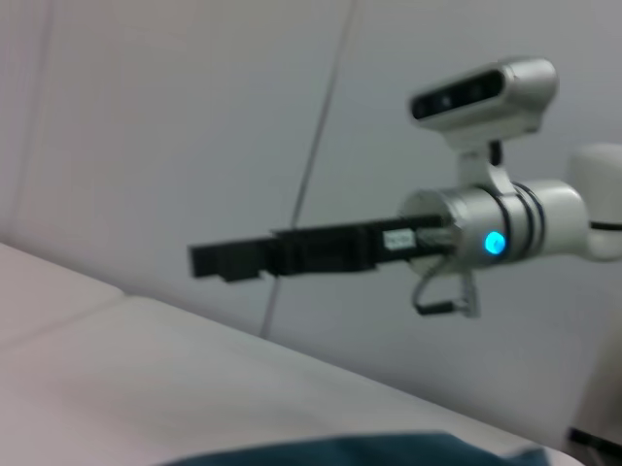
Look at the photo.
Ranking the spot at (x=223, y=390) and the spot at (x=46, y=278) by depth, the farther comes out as the spot at (x=46, y=278).
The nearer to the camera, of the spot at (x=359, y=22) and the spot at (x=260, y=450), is the spot at (x=260, y=450).
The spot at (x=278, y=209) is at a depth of 74.6 centimetres.
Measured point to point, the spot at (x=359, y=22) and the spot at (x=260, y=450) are 48.4 centimetres apart.
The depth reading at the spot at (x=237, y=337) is 73.3 centimetres.
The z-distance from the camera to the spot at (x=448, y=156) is 69.0 centimetres.
